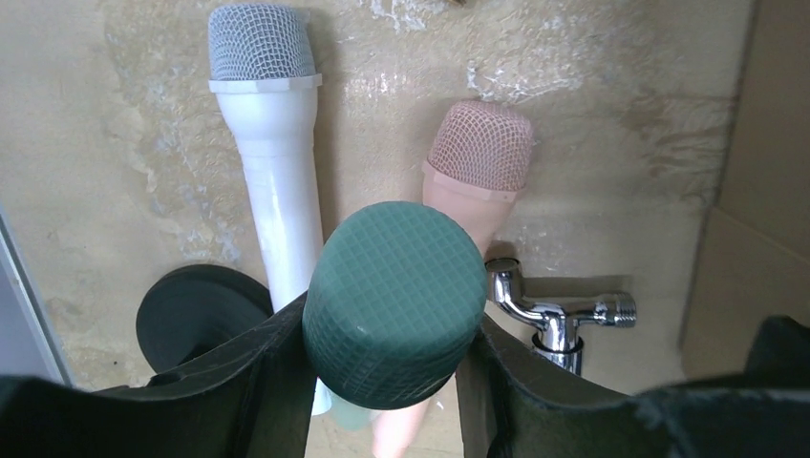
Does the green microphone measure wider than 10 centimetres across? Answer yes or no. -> No
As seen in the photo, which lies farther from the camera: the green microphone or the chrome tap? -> chrome tap
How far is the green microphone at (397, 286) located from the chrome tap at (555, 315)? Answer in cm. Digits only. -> 15.6
